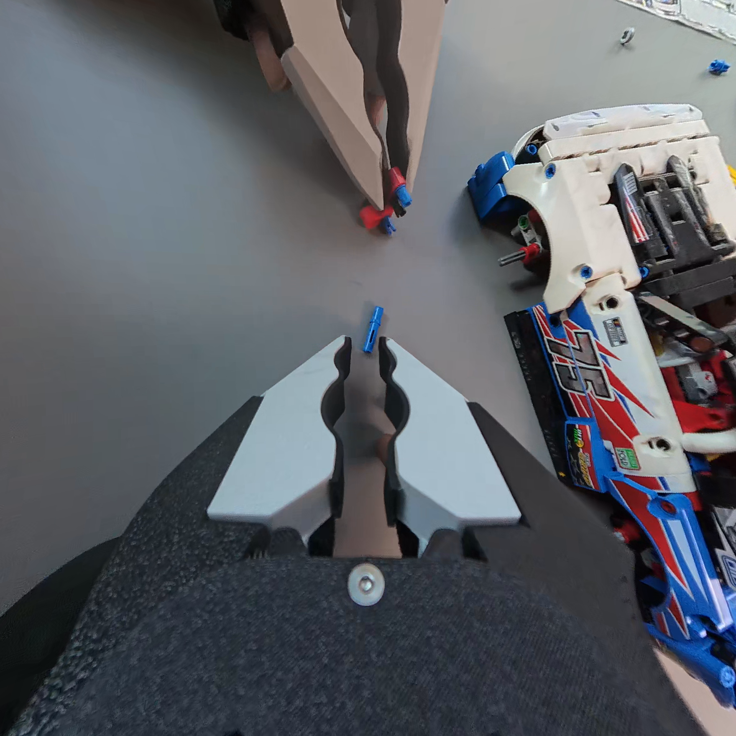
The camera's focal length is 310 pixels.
distance camera the point at (505, 434)
(Unit: mm) Leave out the unit. -> 83
Which has the lower depth value, the point at (671, 28) or the point at (442, 394)? -> point at (442, 394)
Would you say the point at (707, 391) is behind the point at (258, 552), depth-wise, from the camera's view? Yes or no? -> Yes.
What's the length of the vector from the point at (258, 552) to the point at (43, 43) (mm)? Leave out the unit. -> 240
How far is the point at (554, 225) located from the point at (671, 28) (mm)? Leave out the unit. -> 256
How far away from the viewer does the point at (554, 225) sit (mm)? Leave out the unit. -> 137
